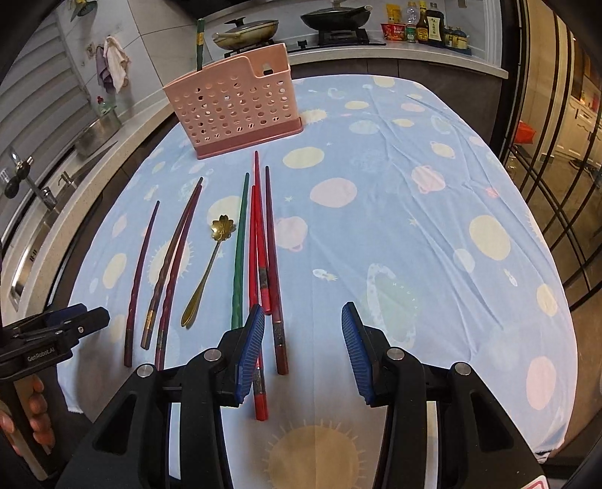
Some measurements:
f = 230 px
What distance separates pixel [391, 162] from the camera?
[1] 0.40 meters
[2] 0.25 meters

[2] 0.25 meters

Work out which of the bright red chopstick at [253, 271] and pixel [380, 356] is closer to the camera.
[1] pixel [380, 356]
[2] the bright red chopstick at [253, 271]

[1] pixel [380, 356]

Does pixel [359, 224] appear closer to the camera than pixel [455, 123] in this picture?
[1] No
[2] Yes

[2] Yes

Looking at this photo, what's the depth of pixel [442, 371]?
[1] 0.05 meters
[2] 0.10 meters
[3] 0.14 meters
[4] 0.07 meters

[4] 0.07 meters

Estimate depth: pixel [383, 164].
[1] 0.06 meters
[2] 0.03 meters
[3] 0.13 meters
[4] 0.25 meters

[4] 0.25 meters

